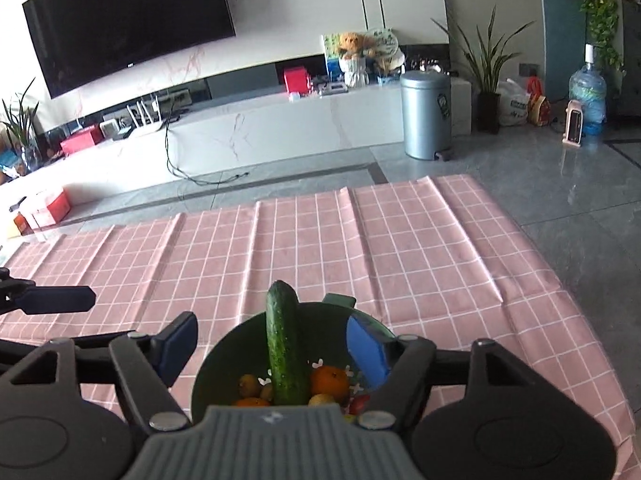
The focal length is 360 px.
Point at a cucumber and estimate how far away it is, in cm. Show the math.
Pixel: (284, 341)
Endpoints: (267, 345), (300, 341)
Size in pixels = √((300 - 267)² + (345 - 341)²) = 33 px
Real size ≈ 3.1 cm
Depth = focal length · real size / size in pixels = 360 · 3.1 / 33 = 33.8 cm
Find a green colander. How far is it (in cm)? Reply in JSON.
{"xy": [227, 351], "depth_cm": 34.0}
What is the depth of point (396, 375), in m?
0.07
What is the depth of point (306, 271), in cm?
51.8
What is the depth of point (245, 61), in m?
1.80
